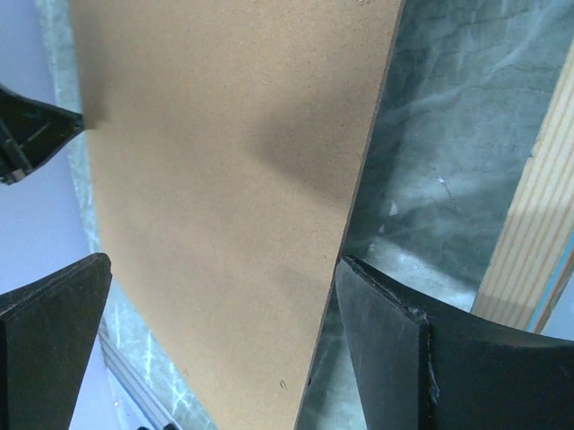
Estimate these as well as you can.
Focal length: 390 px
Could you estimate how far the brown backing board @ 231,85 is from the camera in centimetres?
19.3 centimetres.

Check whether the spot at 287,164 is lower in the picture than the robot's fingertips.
No.

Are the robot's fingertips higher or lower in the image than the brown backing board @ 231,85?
Lower.

